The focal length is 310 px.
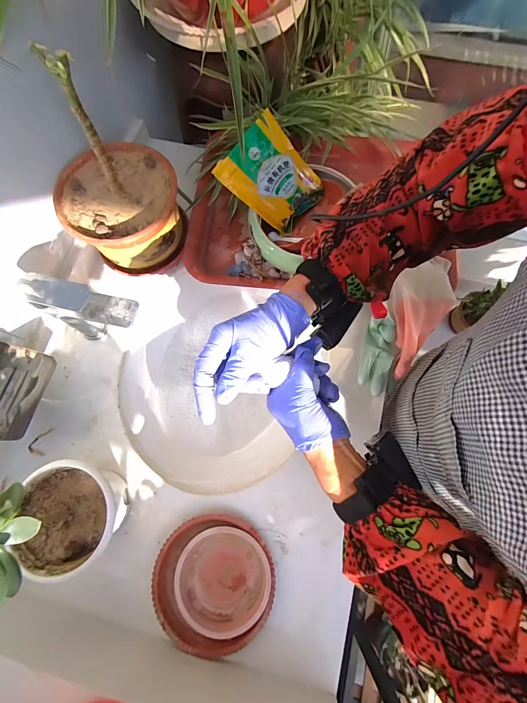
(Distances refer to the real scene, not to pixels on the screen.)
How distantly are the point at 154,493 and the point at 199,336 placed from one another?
324mm

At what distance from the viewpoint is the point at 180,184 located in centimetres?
68.2

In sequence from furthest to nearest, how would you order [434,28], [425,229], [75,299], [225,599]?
[434,28], [225,599], [75,299], [425,229]

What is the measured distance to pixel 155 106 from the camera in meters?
0.725

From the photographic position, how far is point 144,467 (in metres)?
0.511

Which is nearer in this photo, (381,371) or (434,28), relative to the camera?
(381,371)

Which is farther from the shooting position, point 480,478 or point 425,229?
point 425,229

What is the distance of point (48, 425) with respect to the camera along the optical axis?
1.733ft

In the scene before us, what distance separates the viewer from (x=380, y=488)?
0.309 m

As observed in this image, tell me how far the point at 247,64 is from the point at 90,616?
0.874 metres

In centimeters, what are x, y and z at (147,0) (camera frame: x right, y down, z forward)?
(-19.8, -59.8, 52.9)

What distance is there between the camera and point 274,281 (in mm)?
552

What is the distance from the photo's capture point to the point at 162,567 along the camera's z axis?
18.08 inches

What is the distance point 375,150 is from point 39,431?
833 millimetres

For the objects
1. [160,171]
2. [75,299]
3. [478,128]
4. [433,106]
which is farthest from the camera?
[433,106]

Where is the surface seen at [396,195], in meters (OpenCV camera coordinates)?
(0.136, -0.159, 0.317)

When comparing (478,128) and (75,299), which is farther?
(75,299)

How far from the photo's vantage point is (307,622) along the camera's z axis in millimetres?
459

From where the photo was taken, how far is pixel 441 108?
5.384 feet

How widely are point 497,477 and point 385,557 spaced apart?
11.5cm

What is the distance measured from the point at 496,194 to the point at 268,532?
49.7 cm

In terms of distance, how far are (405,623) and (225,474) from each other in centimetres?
35.8

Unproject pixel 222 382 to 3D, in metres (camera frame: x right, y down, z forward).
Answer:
(-0.042, 0.032, 0.318)
